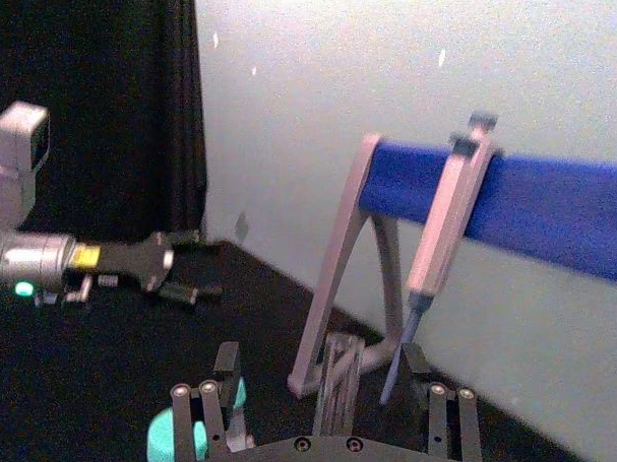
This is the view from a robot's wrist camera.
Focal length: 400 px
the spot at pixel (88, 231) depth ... 93.0cm
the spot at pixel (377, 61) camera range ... 51.9cm
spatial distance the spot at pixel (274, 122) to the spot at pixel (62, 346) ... 48.9cm
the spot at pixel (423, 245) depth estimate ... 29.7cm
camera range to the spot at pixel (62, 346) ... 49.7cm
